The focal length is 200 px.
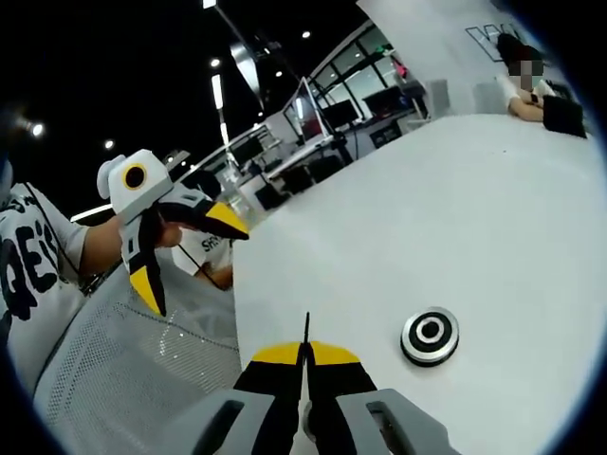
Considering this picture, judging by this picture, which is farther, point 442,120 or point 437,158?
point 442,120

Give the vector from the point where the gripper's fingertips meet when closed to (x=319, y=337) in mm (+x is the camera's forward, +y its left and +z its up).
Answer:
(49, -9, -29)

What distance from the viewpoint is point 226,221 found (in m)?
0.17

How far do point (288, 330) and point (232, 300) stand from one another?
0.523 feet

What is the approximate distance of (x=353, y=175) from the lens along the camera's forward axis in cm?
53.4

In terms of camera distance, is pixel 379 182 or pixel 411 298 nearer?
pixel 411 298

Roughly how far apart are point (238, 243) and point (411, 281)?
19.15 inches

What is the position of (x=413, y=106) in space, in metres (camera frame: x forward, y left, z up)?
(1.614, -1.195, 1.507)

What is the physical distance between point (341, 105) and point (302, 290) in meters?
2.65

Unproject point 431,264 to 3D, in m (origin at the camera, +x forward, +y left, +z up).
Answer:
(0.173, -0.126, -0.023)

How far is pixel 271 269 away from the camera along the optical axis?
332 mm

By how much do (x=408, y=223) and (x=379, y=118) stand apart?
2.17 meters

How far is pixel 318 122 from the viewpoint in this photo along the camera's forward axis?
0.59 m

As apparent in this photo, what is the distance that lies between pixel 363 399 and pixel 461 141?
0.61 metres

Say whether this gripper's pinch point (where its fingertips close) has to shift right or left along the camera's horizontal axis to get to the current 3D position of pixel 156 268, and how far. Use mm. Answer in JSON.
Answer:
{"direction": "left", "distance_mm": 140}

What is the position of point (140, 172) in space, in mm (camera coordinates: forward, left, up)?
(151, 176, 75)

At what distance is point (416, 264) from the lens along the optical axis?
0.18m

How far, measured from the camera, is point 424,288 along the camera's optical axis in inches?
6.20

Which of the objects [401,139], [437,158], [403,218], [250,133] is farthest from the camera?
[250,133]

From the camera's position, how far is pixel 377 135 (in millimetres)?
1742

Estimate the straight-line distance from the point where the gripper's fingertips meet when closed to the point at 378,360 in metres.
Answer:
0.06

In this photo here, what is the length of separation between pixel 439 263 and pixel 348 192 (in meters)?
0.31

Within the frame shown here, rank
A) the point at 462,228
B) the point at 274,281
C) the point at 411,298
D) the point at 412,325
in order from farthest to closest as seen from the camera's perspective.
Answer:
the point at 274,281 → the point at 462,228 → the point at 411,298 → the point at 412,325

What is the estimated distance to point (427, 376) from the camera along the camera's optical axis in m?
0.10

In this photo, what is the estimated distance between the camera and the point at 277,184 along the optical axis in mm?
3544

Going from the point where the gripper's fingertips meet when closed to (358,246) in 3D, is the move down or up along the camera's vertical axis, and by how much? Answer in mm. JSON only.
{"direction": "up", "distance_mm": 55}

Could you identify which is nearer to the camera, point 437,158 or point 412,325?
point 412,325
